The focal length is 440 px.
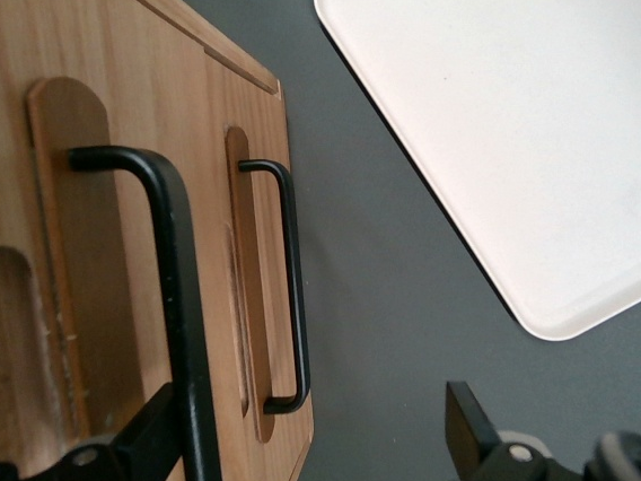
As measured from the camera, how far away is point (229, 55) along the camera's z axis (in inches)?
11.03

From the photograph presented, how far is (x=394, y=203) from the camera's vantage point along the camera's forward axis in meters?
0.387

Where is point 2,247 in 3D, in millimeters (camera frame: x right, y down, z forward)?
(-83, 2, 116)

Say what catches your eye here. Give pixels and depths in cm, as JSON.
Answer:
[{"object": "desk", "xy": [402, 342], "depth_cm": 40.3}, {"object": "tray", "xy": [516, 117], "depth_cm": 35.5}]

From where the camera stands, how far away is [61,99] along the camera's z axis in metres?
0.133

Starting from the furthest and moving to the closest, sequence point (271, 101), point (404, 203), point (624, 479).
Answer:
point (404, 203) > point (271, 101) > point (624, 479)

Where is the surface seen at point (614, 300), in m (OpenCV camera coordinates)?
(0.251, 0.052, 0.357)

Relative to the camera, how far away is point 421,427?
411 millimetres

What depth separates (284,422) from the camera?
0.341m

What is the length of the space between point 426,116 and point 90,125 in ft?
0.946

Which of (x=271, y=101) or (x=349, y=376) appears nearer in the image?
(x=271, y=101)

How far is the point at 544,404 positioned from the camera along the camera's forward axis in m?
0.384

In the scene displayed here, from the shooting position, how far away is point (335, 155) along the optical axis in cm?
39.2

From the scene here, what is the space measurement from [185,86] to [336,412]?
0.334 meters

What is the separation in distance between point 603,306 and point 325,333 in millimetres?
247

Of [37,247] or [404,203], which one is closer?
[37,247]

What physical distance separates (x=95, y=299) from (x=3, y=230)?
0.113 feet

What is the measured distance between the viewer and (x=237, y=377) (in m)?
0.256
